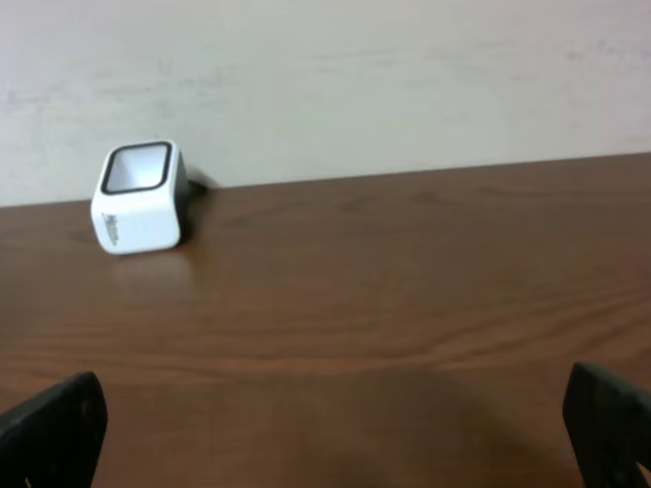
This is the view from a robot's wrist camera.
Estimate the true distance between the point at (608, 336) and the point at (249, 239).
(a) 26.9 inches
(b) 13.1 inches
b

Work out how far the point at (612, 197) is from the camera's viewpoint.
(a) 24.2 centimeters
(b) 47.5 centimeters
b

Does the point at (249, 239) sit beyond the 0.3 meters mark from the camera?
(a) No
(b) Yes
b

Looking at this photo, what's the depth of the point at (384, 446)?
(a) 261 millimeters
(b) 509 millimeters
a

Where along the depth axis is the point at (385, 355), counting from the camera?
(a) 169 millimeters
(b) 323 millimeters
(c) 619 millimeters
b

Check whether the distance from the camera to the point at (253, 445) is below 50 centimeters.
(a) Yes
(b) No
a

